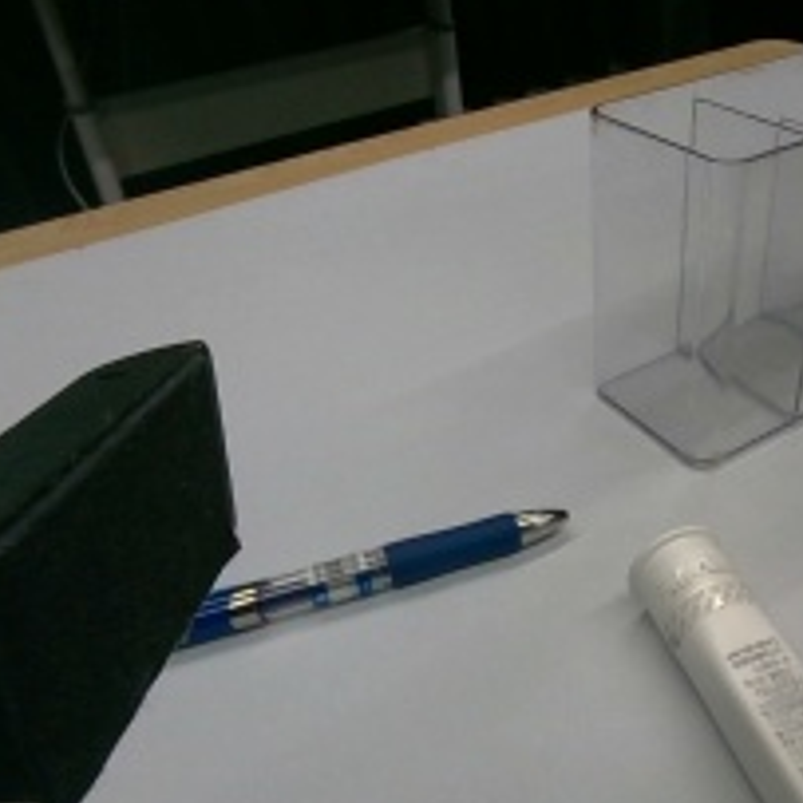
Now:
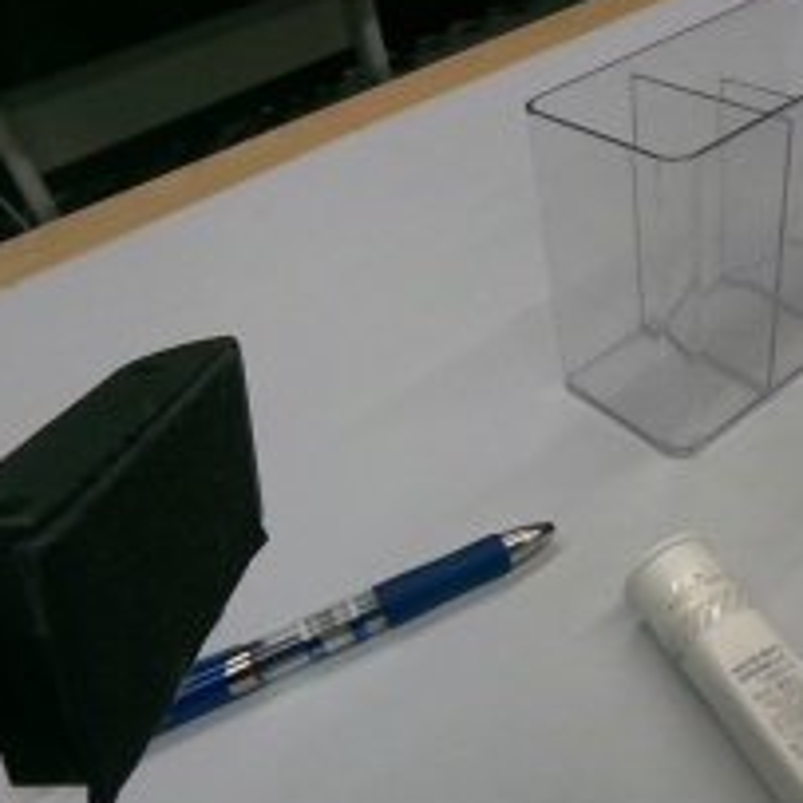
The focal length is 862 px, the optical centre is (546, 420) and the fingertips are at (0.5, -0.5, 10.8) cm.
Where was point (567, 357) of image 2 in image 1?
[600, 368]
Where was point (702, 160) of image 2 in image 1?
[755, 168]
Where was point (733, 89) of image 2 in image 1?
[791, 124]
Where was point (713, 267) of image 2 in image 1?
[751, 307]
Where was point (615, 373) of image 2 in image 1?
[645, 386]
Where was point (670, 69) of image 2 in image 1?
[732, 97]
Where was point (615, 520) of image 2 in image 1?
[628, 518]
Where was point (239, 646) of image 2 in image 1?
[245, 584]
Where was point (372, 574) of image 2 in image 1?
[384, 537]
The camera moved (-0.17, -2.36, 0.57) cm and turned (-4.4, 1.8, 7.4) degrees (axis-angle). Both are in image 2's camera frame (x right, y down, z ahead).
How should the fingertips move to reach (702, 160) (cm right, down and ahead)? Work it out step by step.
In image 1: (755, 168)
Lens distortion: small
Without the rotation = (755, 168) rotated by (4.4, -1.8, -7.4) degrees = (693, 73)
Shift in y = 73 - 160 = -87 px
Pixels from centre = 73 - 420 = -347 px
Depth = (focal length * move down - pixels from centre * move ahead) / shift = (862 * (-2.36) - (-347) * 0.57) / (-87) = (-2034.32 - (-197.79)) / (-87) = -1836.53 / (-87) = 21.1 cm
Right of the camera = (x - centre x) * depth / focal length = (702 - 546) * 21.1 / 862 = 3.8 cm
Down from the camera = (y - centre y) * depth / focal length = (160 - 420) * 21.1 / 862 = -6.4 cm
From the fingertips = (right, down, depth) - fingertips = (3.8, -6.4, 21.1) - (0.5, -0.5, 10.8) = (3.3, -5.9, 10.3) cm
Between the fingers? no
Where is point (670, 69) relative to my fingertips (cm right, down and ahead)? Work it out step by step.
In image 1: (732, 97)
Lens distortion: small
Without the rotation = (732, 97) rotated by (4.4, -1.8, -7.4) degrees = (661, 1)
Shift in y = 1 - 69 = -68 px
Pixels from centre = 1 - 420 = -419 px
Depth = (focal length * move down - pixels from centre * move ahead) / shift = (862 * (-2.36) - (-419) * 0.57) / (-68) = (-2034.32 - (-238.83)) / (-68) = -1795.49 / (-68) = 26.4 cm
Right of the camera = (x - centre x) * depth / focal length = (670 - 546) * 26.4 / 862 = 3.8 cm
Down from the camera = (y - centre y) * depth / focal length = (69 - 420) * 26.4 / 862 = -10.7 cm
From the fingertips = (right, down, depth) - fingertips = (3.8, -10.7, 26.4) - (0.5, -0.5, 10.8) = (3.3, -10.2, 15.6) cm
Between the fingers? no
